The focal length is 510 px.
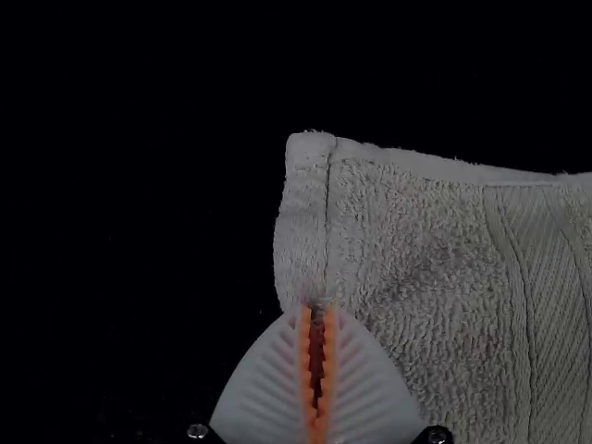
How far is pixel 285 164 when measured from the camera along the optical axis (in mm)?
185
